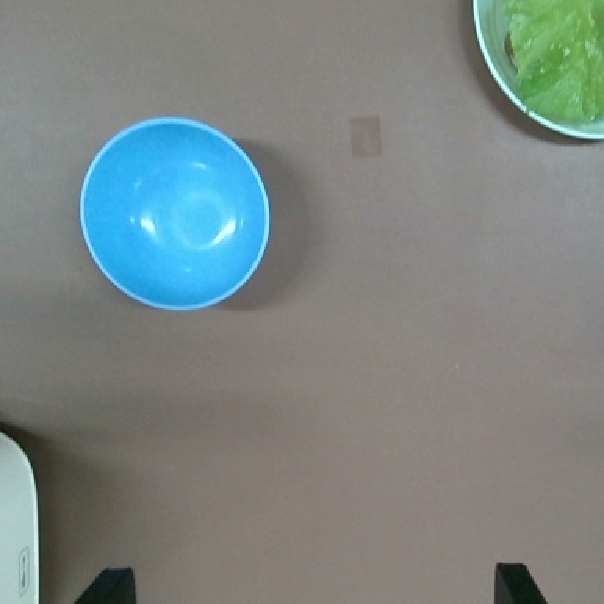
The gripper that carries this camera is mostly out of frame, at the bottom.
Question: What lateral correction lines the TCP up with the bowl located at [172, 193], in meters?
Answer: Just about 0.133 meters left.

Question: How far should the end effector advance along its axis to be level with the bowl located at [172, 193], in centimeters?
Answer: Around 31.9 centimeters forward.

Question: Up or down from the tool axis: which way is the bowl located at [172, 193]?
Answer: Go up.

